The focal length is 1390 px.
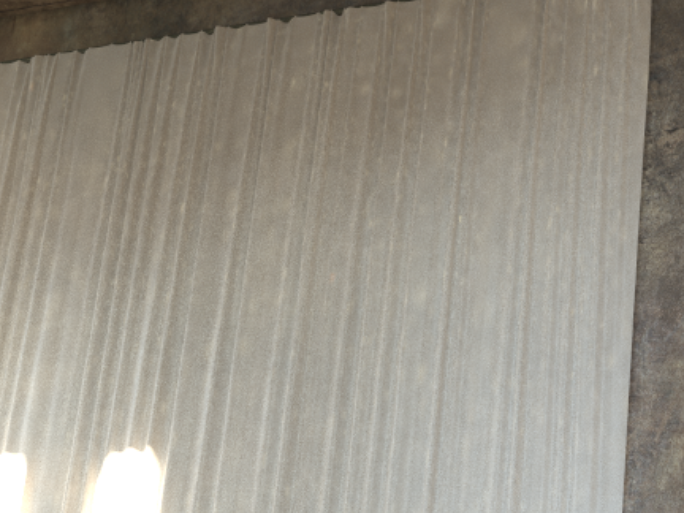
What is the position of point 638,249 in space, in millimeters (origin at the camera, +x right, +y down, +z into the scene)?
(2423, -59, 11434)

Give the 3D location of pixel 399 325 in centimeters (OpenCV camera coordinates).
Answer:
(49, 59, 1194)

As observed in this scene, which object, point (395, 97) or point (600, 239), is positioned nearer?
point (600, 239)

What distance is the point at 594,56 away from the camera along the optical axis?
40.0ft

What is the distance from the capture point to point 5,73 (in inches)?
595

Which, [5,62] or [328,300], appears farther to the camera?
[5,62]

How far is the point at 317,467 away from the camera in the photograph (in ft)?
38.2

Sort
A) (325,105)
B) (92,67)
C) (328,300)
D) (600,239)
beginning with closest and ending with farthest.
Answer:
(600,239), (328,300), (325,105), (92,67)

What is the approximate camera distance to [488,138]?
1230cm

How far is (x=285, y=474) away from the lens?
38.4 ft

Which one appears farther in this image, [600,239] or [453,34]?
[453,34]

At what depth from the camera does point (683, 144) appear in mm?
11670

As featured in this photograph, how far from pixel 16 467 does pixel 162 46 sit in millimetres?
4362

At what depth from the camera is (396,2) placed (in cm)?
1333

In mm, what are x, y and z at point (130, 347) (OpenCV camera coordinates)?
(-1939, 847, 12993)

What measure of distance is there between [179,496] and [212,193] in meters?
2.91

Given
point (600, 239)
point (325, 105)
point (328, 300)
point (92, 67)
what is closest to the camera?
point (600, 239)

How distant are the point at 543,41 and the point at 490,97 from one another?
652 millimetres

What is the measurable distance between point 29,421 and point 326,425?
121 inches

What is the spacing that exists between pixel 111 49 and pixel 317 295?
3.81 meters

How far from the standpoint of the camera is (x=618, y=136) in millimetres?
11770

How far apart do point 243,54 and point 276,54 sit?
0.38m

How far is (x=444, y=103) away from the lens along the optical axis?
12650 mm
